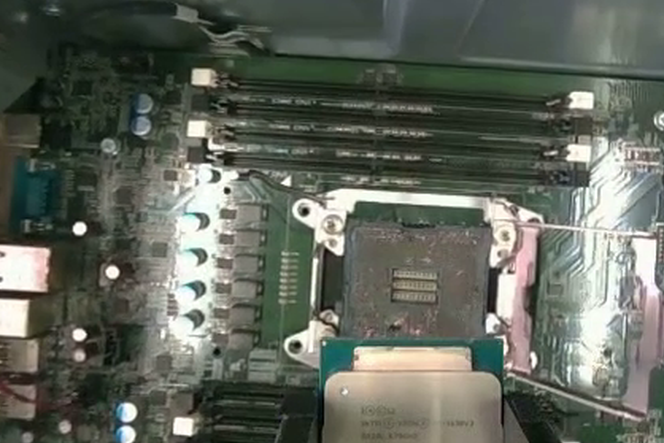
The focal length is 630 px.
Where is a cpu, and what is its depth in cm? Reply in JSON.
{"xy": [412, 435], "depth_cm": 15.0}
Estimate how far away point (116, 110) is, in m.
0.26
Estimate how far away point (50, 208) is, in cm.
25.8
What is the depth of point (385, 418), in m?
0.15
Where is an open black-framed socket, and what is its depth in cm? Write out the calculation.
Pixel: (409, 278)
Endpoints: (342, 276), (488, 283)
Apparent size = sqrt((488 - 342)**2 + (283 - 276)**2) = 146 px
Physical size ~ 5.9 cm
Depth = focal length * physical size / apparent size = 630 * 5.9 / 146 = 25.5 cm
